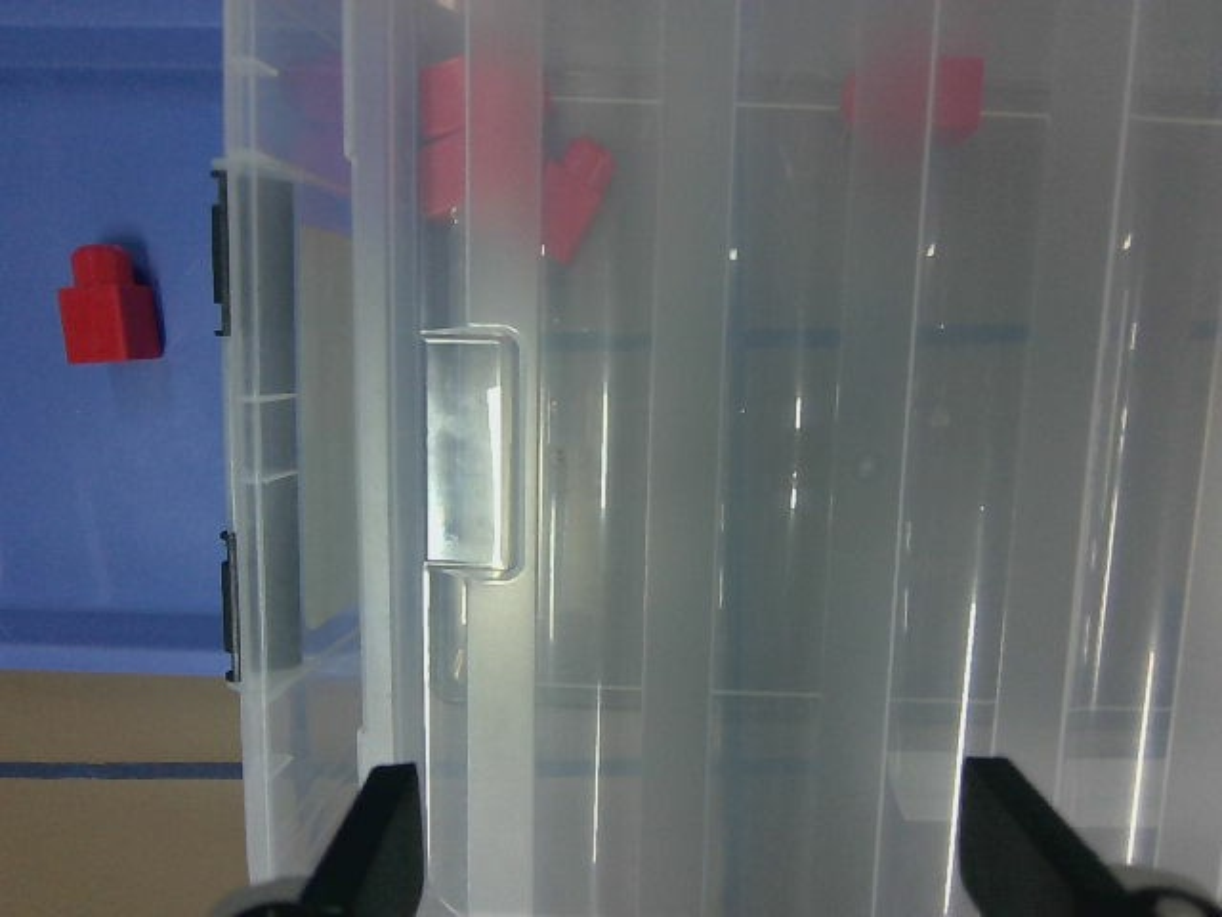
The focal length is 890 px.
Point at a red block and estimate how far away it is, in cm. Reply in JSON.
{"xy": [107, 314], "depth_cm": 43.0}
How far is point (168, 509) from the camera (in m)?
0.474
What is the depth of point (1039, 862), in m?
0.117
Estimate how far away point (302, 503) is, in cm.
32.5
